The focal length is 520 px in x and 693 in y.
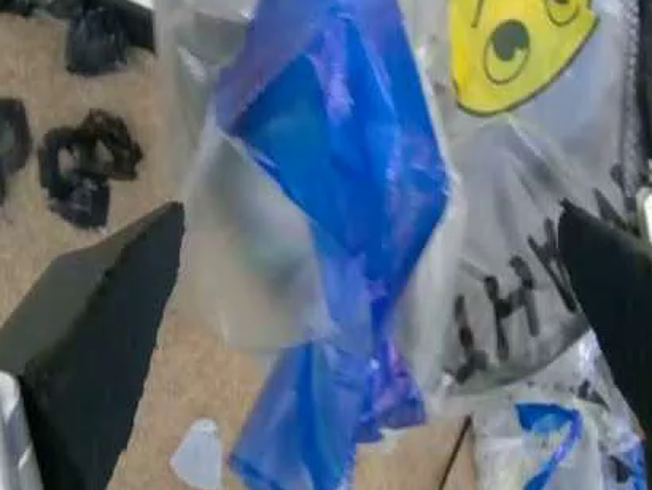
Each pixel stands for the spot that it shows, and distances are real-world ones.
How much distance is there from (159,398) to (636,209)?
0.448 metres

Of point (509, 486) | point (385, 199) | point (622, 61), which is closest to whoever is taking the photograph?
point (385, 199)

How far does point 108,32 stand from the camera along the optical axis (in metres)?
0.550

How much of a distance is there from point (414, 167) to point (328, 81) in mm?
30

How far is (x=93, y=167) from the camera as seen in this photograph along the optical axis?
53.1cm

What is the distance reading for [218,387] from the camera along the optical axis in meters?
0.570

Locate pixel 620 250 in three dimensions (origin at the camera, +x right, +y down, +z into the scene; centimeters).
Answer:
(6.1, 0.1, 10.7)

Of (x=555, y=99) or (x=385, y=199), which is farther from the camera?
(x=555, y=99)

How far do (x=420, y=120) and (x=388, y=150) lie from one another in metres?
0.012

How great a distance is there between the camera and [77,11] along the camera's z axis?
526 millimetres

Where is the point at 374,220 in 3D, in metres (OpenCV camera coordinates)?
(0.014, -0.005, 0.151)

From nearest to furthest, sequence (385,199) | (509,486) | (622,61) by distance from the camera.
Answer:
(385,199)
(622,61)
(509,486)

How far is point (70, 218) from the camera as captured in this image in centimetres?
50.7

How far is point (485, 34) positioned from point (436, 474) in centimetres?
62.9

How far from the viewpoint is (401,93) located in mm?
148

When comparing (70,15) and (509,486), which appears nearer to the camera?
(70,15)

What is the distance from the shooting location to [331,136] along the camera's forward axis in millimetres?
145

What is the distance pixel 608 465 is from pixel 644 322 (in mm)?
810

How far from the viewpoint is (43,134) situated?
1.655 feet

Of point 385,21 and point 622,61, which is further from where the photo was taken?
point 622,61

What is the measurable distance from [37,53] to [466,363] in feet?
1.634

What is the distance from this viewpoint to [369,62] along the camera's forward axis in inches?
5.71

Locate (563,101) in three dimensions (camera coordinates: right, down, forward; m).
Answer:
(0.103, -0.047, 0.222)
